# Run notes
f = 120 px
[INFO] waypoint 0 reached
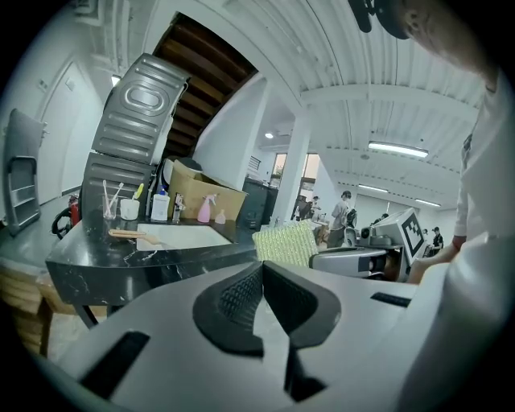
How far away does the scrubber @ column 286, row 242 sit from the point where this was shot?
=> Estimated at 0.5 ft.
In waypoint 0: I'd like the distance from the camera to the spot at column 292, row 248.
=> Roughly 0.5 ft from the viewpoint.
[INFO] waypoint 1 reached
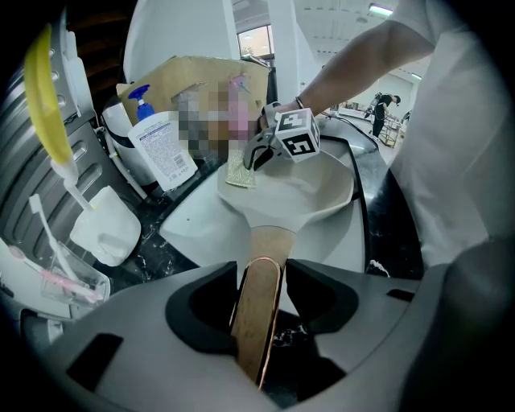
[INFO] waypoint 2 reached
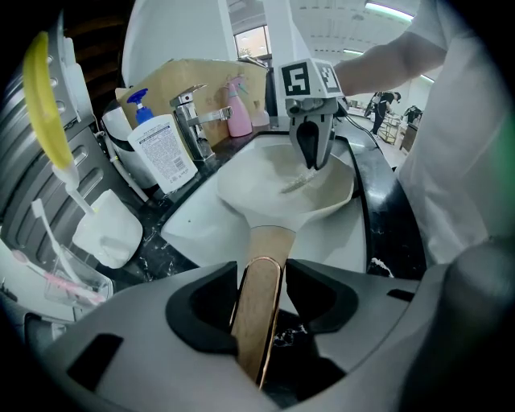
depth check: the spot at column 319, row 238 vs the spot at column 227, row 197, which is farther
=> Looks like the spot at column 227, row 197.
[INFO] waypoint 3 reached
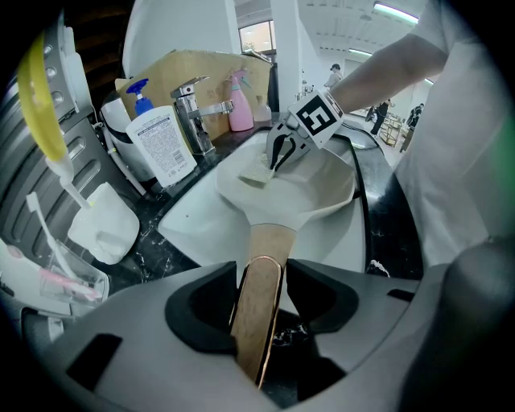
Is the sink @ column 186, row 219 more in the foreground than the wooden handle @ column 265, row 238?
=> no
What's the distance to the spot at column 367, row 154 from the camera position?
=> 0.8 ft from the camera.
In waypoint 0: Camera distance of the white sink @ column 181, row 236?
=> I'd estimate 1.8 ft.
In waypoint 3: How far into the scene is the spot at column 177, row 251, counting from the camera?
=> It's about 0.4 ft away.
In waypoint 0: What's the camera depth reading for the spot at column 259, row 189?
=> Close to 5.8 ft.
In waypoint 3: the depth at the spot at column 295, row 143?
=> Roughly 0.8 ft.
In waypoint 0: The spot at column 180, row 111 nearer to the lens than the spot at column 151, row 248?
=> no
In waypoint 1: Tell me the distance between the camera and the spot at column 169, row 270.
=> I'd estimate 0.4 ft.
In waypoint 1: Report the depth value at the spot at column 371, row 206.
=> The camera is 0.5 ft from the spot at column 371, row 206.
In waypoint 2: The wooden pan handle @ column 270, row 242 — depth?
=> 0.4 ft or so.
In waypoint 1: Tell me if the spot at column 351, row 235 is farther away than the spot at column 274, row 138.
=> no
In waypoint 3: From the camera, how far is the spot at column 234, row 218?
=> 0.6 ft or so.
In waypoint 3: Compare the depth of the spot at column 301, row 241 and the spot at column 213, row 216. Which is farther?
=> I'd go with the spot at column 213, row 216.
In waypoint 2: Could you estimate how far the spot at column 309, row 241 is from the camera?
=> Looks like 0.5 ft.
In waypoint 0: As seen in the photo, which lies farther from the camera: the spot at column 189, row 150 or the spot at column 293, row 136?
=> The spot at column 189, row 150.
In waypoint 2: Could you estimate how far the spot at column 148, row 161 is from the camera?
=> 0.6 ft from the camera.
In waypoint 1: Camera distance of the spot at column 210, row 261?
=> Somewhere near 0.5 ft.
